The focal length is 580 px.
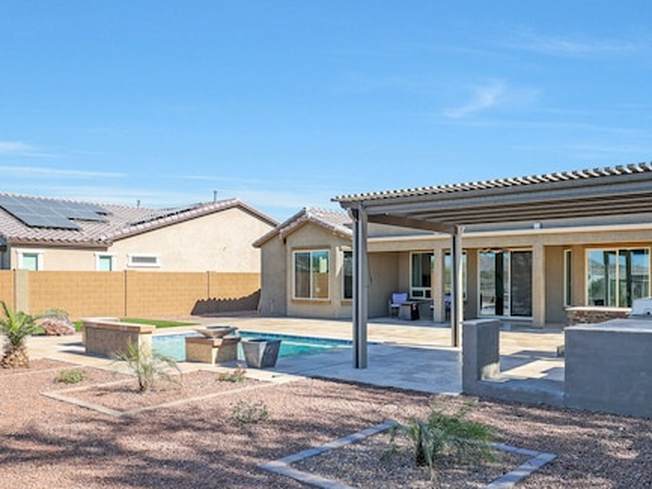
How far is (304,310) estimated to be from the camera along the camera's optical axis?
22632 mm

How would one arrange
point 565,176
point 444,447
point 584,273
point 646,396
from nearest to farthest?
point 444,447 < point 646,396 < point 565,176 < point 584,273

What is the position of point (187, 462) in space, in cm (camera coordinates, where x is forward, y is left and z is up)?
(546, 128, -204)

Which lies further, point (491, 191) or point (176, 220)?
point (176, 220)

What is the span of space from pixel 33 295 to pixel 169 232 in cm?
713

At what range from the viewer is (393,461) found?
17.2ft

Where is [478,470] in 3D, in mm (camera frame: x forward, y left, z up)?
(5018, -1351, -2007)

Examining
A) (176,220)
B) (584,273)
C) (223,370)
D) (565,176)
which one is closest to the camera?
(565,176)

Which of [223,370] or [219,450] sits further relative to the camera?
[223,370]

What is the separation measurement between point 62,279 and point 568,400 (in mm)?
19529

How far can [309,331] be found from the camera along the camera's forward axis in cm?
1748

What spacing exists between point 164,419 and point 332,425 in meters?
2.09

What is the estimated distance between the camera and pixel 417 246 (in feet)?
65.3

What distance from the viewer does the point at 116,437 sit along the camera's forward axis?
252 inches

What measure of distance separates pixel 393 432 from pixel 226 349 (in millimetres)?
6918

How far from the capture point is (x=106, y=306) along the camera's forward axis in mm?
23070

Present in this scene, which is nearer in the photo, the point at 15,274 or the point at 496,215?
the point at 496,215

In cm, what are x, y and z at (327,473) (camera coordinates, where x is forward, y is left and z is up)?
(500, -2, -199)

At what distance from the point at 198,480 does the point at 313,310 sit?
57.1ft

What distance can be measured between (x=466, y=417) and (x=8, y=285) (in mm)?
18874

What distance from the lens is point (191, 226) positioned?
2820cm

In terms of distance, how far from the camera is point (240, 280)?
27.8 metres

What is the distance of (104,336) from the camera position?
12892mm
